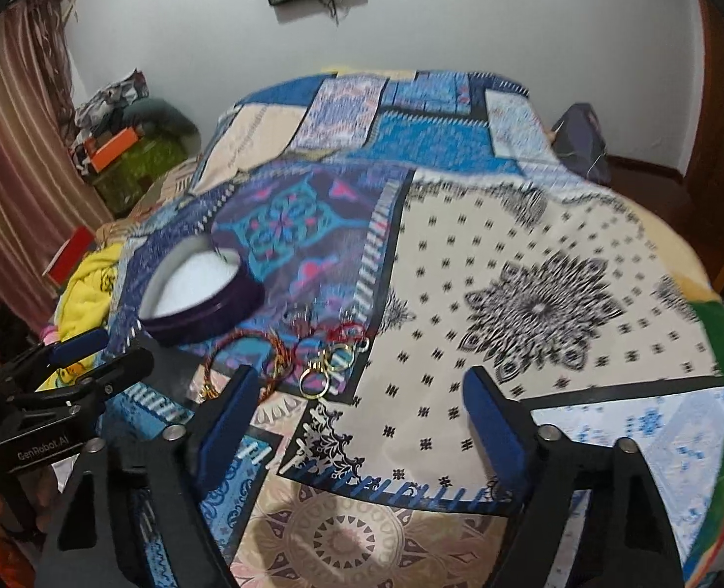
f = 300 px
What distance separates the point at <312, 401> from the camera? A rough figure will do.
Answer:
The scene depth at the point at <312, 401> is 17 centimeters.
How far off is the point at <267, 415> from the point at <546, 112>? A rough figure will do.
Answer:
The direct distance between the point at <546, 112> and the point at <267, 415> works out to 166 centimeters.
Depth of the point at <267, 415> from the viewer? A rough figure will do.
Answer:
Along the camera's viewing axis, the point at <267, 415> is 17 centimeters out.
